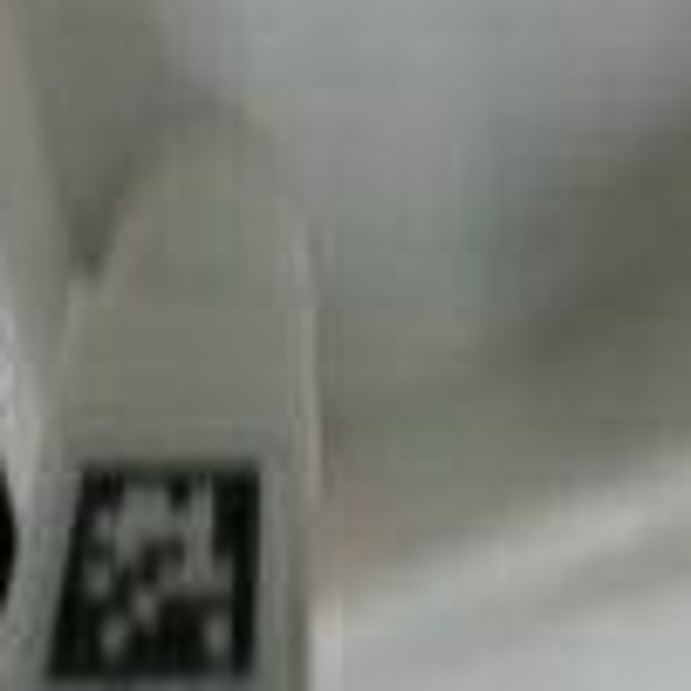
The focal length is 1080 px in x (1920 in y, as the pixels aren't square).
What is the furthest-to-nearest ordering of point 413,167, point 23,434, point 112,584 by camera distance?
point 413,167 → point 23,434 → point 112,584

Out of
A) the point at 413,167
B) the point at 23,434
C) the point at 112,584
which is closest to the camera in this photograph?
the point at 112,584

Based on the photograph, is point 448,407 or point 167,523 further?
point 448,407

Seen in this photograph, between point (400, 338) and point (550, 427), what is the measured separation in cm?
2.6

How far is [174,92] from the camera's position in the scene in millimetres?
163

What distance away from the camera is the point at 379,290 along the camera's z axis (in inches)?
6.88

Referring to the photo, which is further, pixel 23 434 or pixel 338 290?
pixel 338 290

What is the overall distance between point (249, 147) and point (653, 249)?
0.066 meters

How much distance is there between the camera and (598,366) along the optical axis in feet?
0.560

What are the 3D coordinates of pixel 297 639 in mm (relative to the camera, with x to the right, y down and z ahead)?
(-5, 17, 112)

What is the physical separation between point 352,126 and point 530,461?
0.039 metres

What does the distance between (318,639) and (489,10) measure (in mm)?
59

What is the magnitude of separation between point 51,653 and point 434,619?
0.222ft

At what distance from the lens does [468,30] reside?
0.534ft

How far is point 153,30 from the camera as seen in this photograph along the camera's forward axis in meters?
0.161

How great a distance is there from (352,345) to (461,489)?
24mm

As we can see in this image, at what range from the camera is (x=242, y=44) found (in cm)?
16.2

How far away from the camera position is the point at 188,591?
0.113 metres

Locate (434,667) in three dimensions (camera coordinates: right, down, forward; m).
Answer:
(0.013, 0.027, 0.163)

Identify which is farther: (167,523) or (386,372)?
(386,372)

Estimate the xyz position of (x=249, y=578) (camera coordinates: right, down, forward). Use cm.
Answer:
(-1.0, 1.4, 11.4)

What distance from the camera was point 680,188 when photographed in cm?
17.2

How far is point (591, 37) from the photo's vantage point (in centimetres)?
16.4
